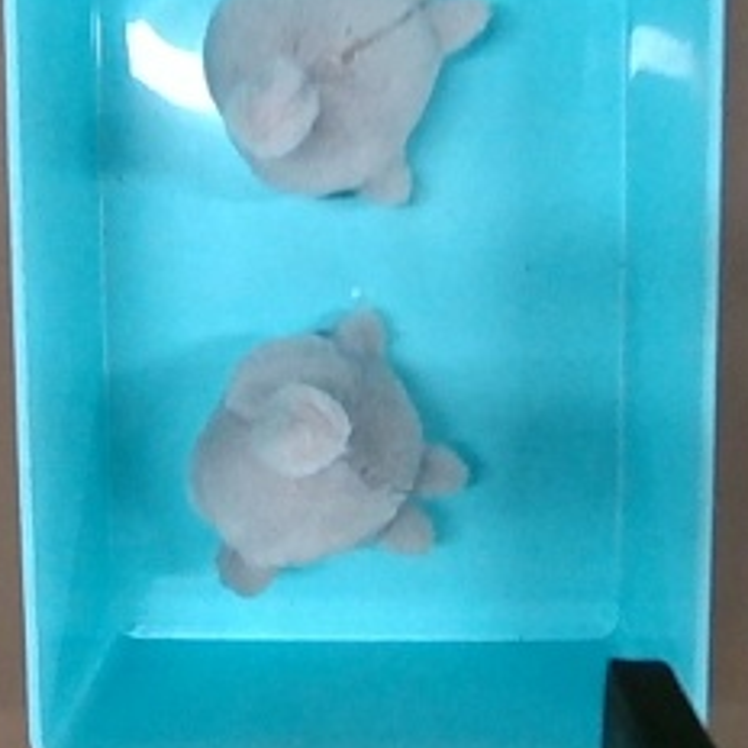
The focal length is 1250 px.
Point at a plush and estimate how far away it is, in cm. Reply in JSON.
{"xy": [327, 43], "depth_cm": 47.6}
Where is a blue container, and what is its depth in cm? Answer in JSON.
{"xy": [543, 285], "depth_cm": 52.9}
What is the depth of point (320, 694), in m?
0.50
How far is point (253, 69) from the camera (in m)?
0.47
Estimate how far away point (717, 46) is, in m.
0.42
